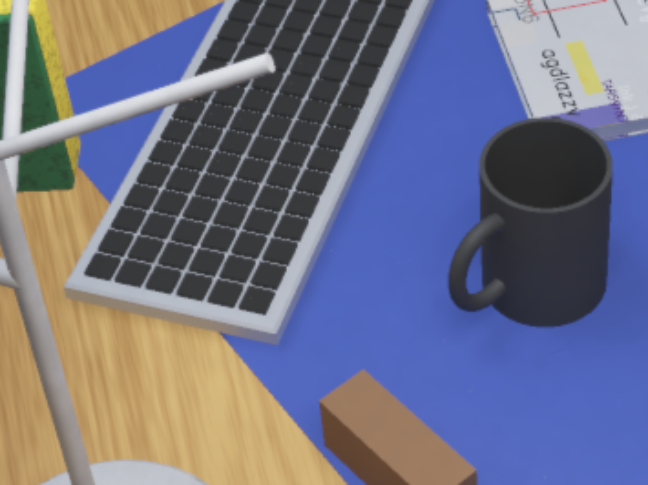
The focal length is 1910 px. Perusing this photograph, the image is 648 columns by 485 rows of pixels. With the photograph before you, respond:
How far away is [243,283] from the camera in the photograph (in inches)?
42.65

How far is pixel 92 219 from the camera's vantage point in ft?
3.763

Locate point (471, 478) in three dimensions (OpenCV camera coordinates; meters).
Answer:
(0.074, 0.118, 0.957)

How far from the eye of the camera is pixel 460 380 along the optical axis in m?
1.043

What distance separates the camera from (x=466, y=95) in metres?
1.193

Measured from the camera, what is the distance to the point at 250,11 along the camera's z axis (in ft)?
4.054

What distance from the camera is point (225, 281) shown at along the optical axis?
1081mm

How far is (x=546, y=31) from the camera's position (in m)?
1.207

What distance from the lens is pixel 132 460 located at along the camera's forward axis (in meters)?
1.011

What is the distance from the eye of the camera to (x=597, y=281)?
3.459 ft

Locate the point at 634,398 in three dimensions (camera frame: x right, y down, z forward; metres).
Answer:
(0.167, 0.084, 1.026)
